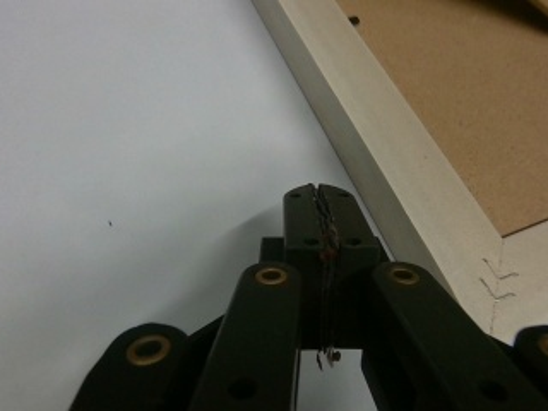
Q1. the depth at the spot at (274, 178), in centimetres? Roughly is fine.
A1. Estimated at 14 centimetres.

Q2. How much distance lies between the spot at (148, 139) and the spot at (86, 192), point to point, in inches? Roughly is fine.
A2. That's roughly 1 inch.

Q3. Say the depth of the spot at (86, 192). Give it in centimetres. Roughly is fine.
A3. About 13 centimetres.

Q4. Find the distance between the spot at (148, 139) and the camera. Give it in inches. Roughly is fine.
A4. It's roughly 5 inches from the lens.

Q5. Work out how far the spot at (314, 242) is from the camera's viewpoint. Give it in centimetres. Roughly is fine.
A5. 8 centimetres, roughly.

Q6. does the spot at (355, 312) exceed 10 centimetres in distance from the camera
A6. no

